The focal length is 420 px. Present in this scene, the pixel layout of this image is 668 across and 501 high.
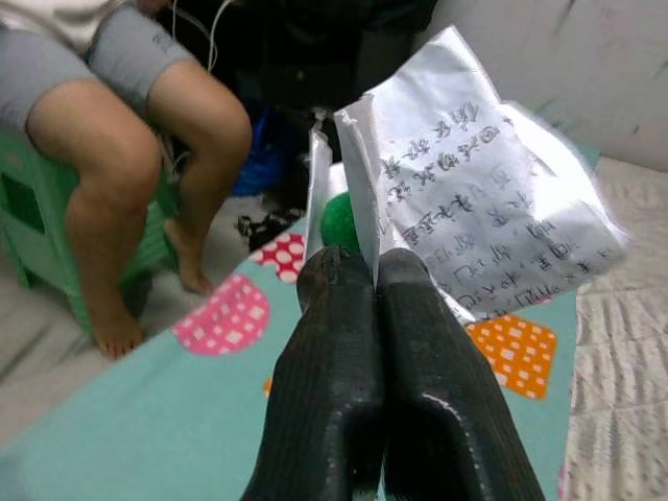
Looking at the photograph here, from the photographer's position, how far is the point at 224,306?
56.7 cm

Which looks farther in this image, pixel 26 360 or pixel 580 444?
pixel 26 360

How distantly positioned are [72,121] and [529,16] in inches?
42.58

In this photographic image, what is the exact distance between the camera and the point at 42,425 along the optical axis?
1.391ft

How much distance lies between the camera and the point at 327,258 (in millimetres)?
89

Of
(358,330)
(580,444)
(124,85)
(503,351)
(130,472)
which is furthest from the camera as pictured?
(124,85)

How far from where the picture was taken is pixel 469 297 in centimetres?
11.7

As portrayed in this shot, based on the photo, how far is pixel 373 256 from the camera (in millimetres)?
97

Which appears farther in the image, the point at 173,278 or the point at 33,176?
the point at 173,278

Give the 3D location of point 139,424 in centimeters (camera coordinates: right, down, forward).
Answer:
(-20.2, 18.3, 43.3)

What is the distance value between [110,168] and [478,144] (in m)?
0.657

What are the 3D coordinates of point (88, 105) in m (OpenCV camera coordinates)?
(-0.377, -0.217, 0.639)

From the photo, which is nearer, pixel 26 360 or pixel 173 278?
pixel 26 360

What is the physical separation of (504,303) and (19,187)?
1089mm

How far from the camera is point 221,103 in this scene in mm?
778

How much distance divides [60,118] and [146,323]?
0.558 metres

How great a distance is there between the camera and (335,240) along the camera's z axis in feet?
0.377

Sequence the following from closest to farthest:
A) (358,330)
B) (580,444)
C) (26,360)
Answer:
1. (358,330)
2. (580,444)
3. (26,360)

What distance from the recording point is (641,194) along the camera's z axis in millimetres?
945

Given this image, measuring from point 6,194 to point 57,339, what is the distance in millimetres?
347

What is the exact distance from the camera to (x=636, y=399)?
1.729 ft

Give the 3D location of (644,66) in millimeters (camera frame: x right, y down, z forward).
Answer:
(740, -432, 993)

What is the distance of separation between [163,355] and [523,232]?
1.585 feet
